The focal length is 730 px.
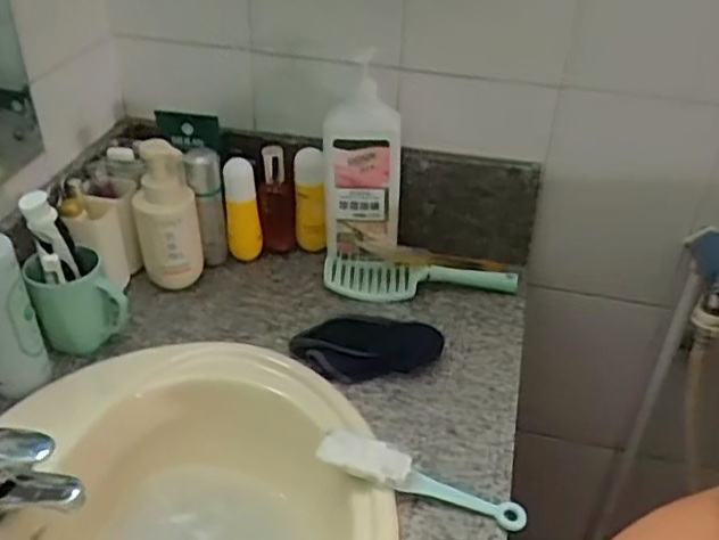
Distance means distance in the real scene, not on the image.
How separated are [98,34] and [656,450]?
1.038 meters

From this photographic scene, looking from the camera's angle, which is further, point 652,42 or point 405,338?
point 405,338

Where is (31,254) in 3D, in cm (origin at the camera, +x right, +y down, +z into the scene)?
(-37.0, -1.7, 82.9)

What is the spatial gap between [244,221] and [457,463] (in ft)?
1.403

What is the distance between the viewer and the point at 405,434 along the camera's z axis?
2.543 feet

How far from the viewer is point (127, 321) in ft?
2.934

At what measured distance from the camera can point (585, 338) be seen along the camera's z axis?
1194 mm

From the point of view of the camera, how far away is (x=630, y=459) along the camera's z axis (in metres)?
1.189

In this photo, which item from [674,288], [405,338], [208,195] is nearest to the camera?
[405,338]

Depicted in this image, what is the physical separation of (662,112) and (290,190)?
47.7 centimetres

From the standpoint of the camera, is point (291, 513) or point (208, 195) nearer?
point (291, 513)

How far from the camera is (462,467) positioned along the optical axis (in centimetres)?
74.5

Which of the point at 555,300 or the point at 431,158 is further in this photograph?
the point at 555,300

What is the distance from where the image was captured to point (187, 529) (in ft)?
2.548

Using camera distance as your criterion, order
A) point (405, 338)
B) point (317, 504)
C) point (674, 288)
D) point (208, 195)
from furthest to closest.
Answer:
point (674, 288) → point (208, 195) → point (405, 338) → point (317, 504)

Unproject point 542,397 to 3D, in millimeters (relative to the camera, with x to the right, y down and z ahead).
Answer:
(333, 231, 1339)

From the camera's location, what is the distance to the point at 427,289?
950 millimetres

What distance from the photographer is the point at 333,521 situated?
710 mm

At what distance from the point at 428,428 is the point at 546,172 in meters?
0.363

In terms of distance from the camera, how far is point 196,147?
94.4 cm

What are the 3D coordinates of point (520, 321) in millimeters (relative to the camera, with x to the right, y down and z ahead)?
(202, 65, 920)

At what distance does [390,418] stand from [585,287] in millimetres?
405

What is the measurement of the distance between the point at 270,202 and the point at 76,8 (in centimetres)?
35.2
